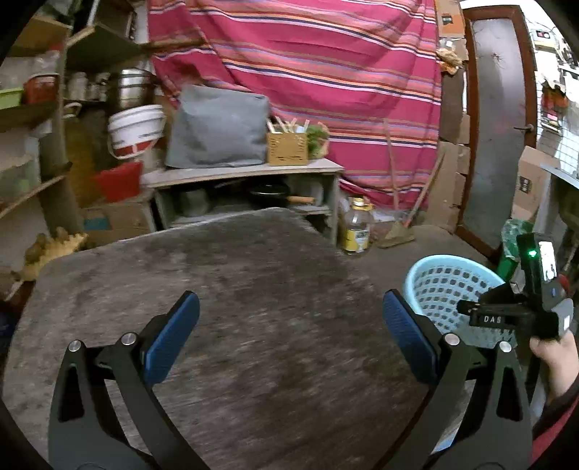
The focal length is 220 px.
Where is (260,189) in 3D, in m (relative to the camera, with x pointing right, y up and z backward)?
(-0.119, 0.170, -0.900)

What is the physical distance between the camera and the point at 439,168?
138.4 cm

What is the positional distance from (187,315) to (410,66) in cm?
167.4

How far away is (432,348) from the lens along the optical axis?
6.1 centimetres

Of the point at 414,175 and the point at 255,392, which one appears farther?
the point at 414,175

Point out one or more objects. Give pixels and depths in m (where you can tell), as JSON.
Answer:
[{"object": "door", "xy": [499, 126]}, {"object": "broom", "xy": [397, 231], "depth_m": 1.354}, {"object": "grey bag", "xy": [217, 129], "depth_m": 0.780}, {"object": "plastic bottle", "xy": [358, 228], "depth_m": 1.176}, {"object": "bare table", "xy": [217, 260], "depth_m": 0.388}, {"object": "low shelf", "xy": [246, 174], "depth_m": 0.778}]

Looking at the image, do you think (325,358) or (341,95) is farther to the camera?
(341,95)

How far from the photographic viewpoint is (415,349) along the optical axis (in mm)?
71

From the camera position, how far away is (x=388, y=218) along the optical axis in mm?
1444

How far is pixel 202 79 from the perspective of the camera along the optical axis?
0.854 m

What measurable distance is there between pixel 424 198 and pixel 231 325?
167.5cm

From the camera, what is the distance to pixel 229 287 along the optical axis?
0.324 meters

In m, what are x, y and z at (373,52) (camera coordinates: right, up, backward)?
(0.498, 1.050, -0.936)

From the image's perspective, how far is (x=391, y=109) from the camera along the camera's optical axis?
115.8 cm

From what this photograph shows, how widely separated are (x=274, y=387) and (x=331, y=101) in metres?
1.252

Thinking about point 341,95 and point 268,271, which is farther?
point 341,95

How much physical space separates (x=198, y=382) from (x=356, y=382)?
0.543ft

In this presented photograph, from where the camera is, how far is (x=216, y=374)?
0.642 ft
